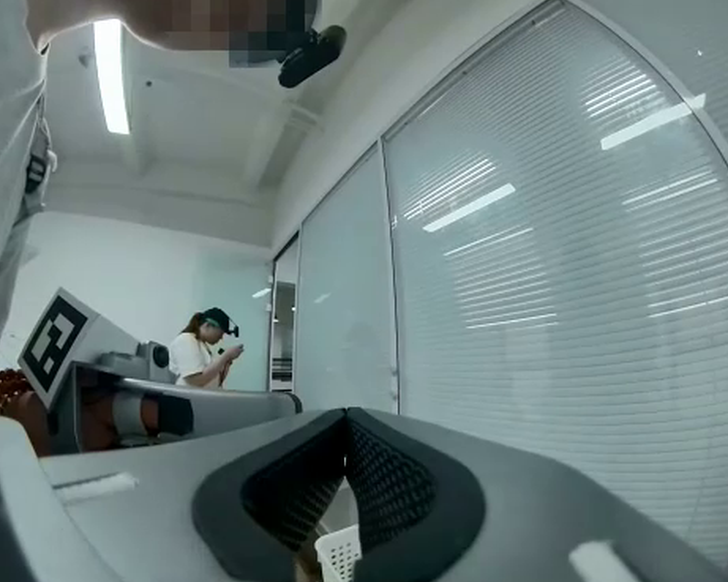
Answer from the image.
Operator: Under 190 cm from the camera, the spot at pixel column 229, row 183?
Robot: nope
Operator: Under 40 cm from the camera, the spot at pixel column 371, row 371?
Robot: nope
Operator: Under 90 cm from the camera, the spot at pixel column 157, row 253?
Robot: nope
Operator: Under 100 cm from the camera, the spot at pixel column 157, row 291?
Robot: nope
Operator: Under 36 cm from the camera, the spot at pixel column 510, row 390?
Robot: nope
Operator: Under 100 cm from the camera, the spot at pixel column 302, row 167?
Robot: nope
